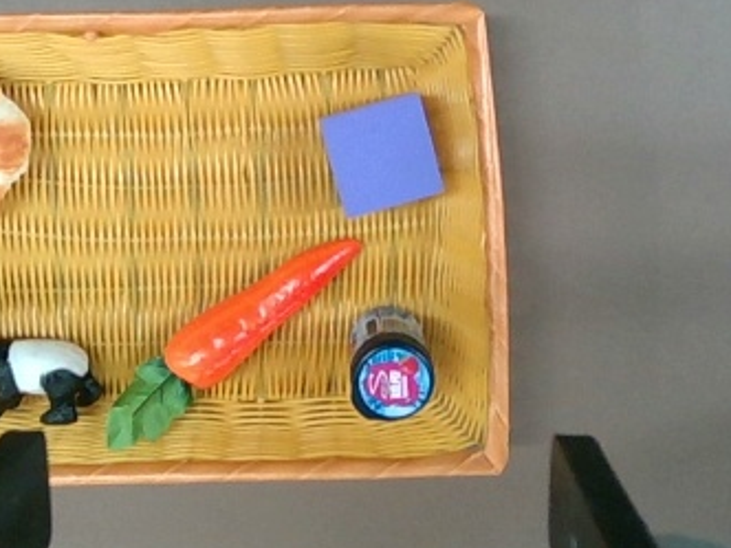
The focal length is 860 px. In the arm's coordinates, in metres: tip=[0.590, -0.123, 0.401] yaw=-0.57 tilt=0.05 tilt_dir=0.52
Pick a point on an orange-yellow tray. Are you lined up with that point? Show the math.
Orange-yellow tray: pixel (148, 29)
Where the gripper would land: (324, 232)
Gap right in the picture ~ -0.100 m
Gap up in the picture ~ 0.128 m
Picture right, in the arm's axes = (cos(yaw), sin(yaw)) = (cos(-0.57), sin(-0.57)) = (0.842, -0.540)
Picture up, in the arm's axes = (-sin(yaw), cos(yaw)) = (0.540, 0.842)
Move = gap right * picture right + gap up * picture up = -0.100 * (0.842, -0.540) + 0.128 * (0.540, 0.842) = (-0.015, 0.162) m
New position = tip + move = (0.590, -0.123) + (-0.015, 0.162) = (0.575, 0.039) m
Length of the move = sqrt((-0.015)**2 + 0.162**2) = 0.163 m
Lined up (within 0.02 m)? 0.163 >= 0.02, so no
